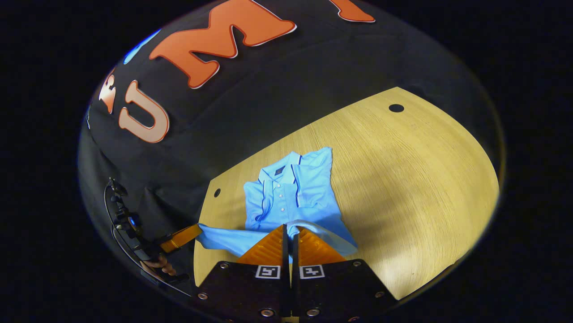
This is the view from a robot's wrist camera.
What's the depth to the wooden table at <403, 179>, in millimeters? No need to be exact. 220
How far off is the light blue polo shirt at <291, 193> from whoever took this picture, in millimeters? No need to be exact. 372
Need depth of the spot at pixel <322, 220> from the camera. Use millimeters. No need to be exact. 269
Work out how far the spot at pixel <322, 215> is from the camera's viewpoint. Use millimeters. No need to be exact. 276
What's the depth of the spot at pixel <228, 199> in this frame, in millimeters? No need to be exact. 525
